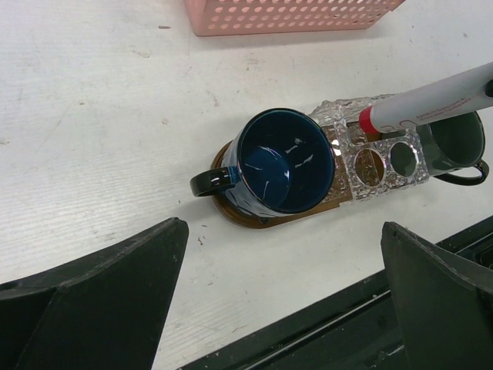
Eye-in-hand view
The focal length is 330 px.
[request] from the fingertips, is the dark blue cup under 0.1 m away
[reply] Nope.
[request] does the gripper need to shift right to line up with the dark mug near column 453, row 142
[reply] Yep.
